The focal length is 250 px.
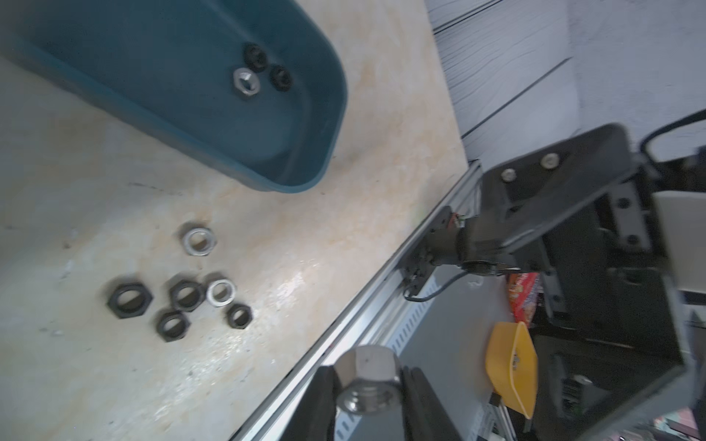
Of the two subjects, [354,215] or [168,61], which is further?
[354,215]

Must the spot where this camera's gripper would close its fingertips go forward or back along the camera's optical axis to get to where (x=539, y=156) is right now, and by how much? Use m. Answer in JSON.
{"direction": "forward", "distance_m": 0.032}

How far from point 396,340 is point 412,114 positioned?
376mm

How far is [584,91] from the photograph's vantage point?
1.626ft

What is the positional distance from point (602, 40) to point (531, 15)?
12.8 cm

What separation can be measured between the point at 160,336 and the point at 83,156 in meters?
0.138

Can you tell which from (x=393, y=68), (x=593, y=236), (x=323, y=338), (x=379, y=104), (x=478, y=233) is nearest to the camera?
(x=478, y=233)

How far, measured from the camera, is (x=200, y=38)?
0.227 m

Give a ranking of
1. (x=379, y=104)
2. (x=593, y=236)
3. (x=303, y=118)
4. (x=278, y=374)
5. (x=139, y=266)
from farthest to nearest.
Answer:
(x=379, y=104) → (x=303, y=118) → (x=278, y=374) → (x=139, y=266) → (x=593, y=236)

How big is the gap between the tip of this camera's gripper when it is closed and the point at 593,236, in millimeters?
144

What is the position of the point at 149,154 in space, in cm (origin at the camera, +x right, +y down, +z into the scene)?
(-17.4, -6.1, 20.3)

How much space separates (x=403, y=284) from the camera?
1.394 ft

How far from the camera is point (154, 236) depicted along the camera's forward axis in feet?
0.667

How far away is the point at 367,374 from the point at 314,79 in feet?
0.947

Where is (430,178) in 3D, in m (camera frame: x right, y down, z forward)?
(0.137, -0.103, 0.492)

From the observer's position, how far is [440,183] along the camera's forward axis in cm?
51.9

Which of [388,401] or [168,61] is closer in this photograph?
[388,401]

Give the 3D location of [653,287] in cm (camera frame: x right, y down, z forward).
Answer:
(14.4, 2.4, 12.1)

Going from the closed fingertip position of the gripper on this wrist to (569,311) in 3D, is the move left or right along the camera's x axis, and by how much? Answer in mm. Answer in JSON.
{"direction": "right", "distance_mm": 134}

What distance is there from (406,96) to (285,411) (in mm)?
478

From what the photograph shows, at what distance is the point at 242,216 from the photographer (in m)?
0.250

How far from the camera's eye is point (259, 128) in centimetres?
26.1

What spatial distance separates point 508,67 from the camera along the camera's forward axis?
0.539 meters

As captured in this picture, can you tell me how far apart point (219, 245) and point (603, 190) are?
0.891 ft

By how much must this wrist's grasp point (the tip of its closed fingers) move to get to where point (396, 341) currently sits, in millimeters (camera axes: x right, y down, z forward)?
(58, 116, 310)

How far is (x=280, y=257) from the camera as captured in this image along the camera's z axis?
276mm

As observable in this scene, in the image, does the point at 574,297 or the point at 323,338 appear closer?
the point at 574,297
